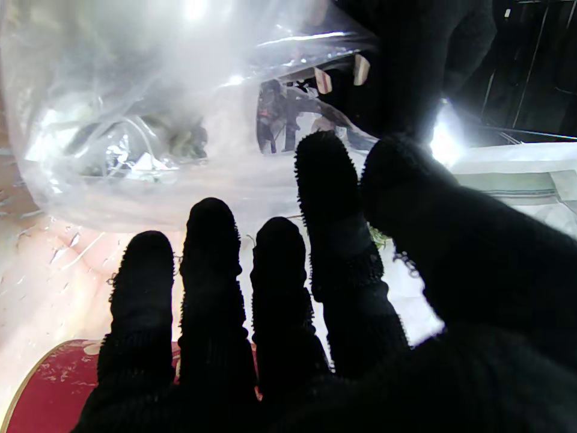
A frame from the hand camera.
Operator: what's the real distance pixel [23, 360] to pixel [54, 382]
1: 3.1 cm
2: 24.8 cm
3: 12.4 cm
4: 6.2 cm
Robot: 1: 3.1 cm
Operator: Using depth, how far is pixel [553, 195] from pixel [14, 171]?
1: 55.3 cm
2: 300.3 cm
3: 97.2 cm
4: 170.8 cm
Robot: 3: 97.2 cm
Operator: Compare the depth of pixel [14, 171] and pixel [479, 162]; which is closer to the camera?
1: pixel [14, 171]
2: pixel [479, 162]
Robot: 1: pixel [14, 171]
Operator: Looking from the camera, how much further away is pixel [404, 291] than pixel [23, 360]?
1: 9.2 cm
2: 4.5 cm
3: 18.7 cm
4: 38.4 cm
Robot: 4: 38.4 cm
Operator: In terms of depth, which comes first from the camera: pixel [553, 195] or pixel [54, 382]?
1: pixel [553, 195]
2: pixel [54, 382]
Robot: 2: pixel [54, 382]
